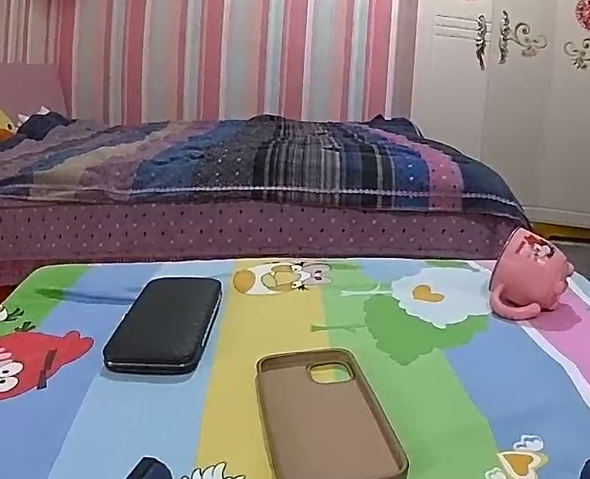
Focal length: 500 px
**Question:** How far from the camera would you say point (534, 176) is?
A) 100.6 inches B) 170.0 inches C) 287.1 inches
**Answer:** A)

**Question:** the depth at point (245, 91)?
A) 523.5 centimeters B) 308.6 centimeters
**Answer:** B)

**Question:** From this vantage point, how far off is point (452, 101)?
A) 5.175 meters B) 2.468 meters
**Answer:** B)

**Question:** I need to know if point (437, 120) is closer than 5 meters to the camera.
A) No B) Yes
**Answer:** B)

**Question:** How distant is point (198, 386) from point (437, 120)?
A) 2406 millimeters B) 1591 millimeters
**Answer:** A)

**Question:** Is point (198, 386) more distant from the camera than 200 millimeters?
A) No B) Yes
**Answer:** B)

